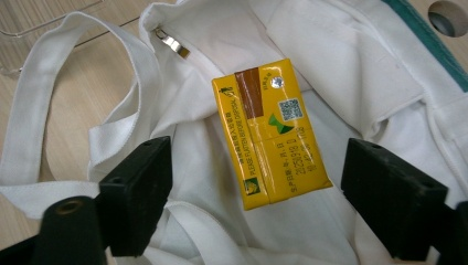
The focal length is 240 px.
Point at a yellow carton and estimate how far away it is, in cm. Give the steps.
Pixel: (268, 133)
Edge pixels: (251, 68), (288, 198)
Apparent size = sqrt((288 - 251)^2 + (198 - 68)^2) = 135 px
Real size ≈ 6.2 cm
Depth = focal length * real size / apparent size = 240 * 6.2 / 135 = 11.0 cm
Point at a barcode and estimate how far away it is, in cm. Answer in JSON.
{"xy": [289, 107], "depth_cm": 11.0}
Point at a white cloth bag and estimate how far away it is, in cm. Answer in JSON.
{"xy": [385, 98], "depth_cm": 17.1}
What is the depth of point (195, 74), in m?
0.208
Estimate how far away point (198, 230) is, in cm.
16.7
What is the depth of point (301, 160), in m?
0.105
